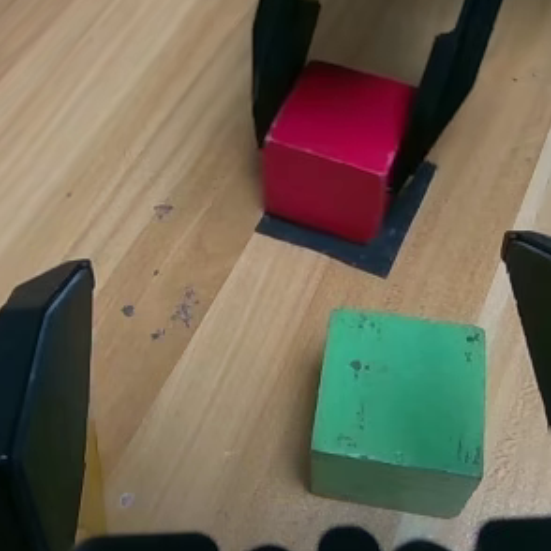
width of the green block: 0.041 m.
